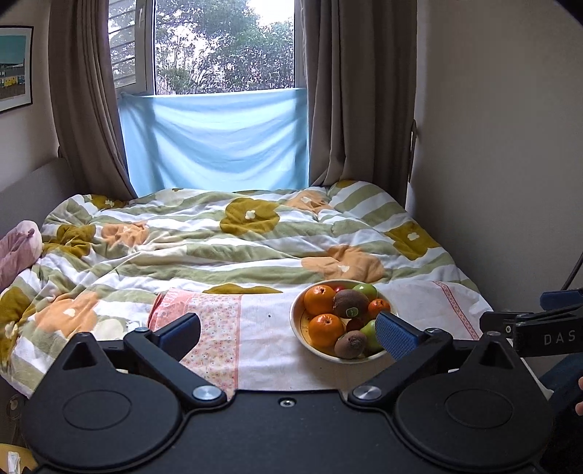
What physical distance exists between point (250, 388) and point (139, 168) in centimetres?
162.8

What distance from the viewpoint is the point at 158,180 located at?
5.160ft

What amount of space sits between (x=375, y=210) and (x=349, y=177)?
26.8 centimetres

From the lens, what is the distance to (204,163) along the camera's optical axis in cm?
156.2

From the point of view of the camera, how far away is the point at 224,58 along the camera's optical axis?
125.7cm

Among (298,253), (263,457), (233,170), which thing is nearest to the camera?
(263,457)

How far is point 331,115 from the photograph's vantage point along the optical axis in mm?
1228

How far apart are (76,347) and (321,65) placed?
144.6 cm

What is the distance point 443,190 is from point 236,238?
1.033 metres

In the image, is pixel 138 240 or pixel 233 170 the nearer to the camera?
pixel 138 240

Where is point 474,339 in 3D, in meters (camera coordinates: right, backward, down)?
(0.372, -0.429, 0.171)

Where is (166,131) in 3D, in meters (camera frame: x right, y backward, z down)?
(-0.739, -1.424, -0.743)

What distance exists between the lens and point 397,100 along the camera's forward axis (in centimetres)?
127.8

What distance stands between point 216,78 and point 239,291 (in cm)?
127.3

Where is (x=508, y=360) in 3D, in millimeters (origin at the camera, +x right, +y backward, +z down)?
(74, -63, 36)

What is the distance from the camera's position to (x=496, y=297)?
863 mm

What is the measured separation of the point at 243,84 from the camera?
4.455ft

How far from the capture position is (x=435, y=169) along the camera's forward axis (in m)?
1.234

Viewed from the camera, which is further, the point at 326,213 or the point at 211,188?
the point at 211,188

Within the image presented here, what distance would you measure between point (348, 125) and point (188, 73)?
98.3 centimetres

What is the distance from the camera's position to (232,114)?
143.5 centimetres

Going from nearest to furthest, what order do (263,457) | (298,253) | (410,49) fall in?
(263,457), (298,253), (410,49)

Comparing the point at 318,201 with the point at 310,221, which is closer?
the point at 310,221
